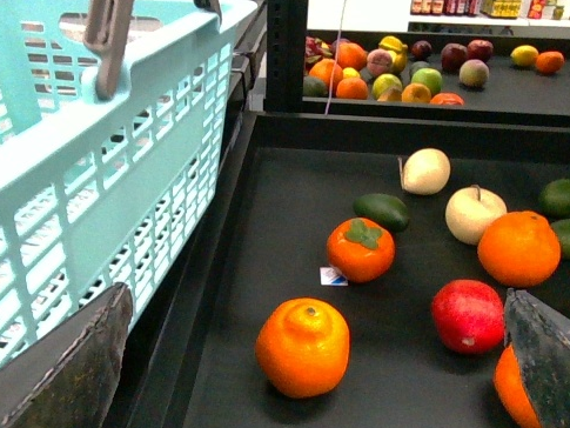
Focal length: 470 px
<question>what depth is the point at (0, 283) at
Measure in centimeters. Number only.</question>
<answer>20</answer>
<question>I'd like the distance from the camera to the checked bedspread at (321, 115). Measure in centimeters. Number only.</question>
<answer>not in the image</answer>
<question>I'd like to know which is nearer the camera: the point at (427, 396) or the point at (94, 155).</question>
<answer>point at (94, 155)</answer>
<question>Along the viewing direction, how far away is the turquoise basket at (41, 93)? Measure in centimeters. Number only.</question>
<answer>45</answer>
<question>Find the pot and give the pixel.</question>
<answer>not in the image</answer>
